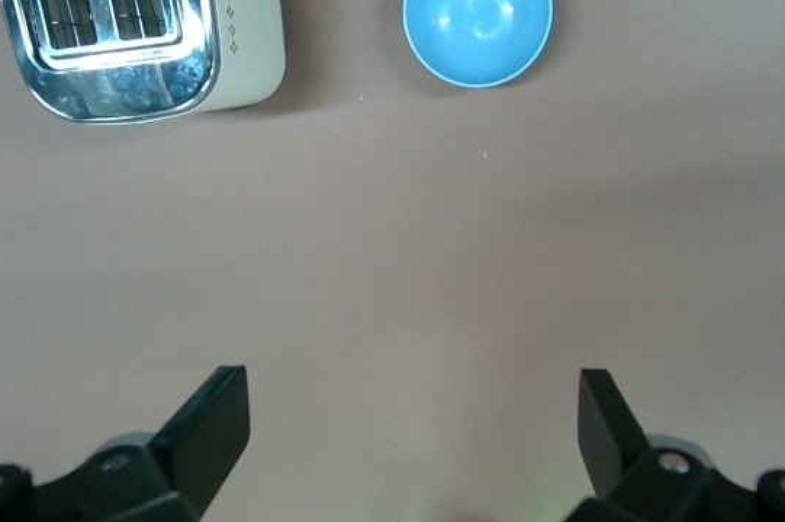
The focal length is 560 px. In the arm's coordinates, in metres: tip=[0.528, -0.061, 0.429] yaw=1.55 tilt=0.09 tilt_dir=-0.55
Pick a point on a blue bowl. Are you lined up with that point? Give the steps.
Blue bowl: pixel (478, 6)
Where the gripper would land: (457, 182)
Offset right in the image ≈ 0.024 m
Offset up in the image ≈ 0.174 m
Image right, in the arm's axes = (cos(yaw), sin(yaw)) = (cos(1.55), sin(1.55)) = (0.021, 1.000)
Image up, in the arm's axes = (-sin(yaw), cos(yaw)) = (-1.000, 0.021)
Move = offset right × image right + offset up × image up = 0.024 × (0.021, 1.000) + 0.174 × (-1.000, 0.021) = (-0.173, 0.028) m
Goal = tip + move = (0.528, -0.061) + (-0.173, 0.028) = (0.355, -0.033) m
Length of the move = √((-0.173)² + 0.028²) = 0.175 m
Lined up (within 0.02 m)? 0.175 ≥ 0.02, so no
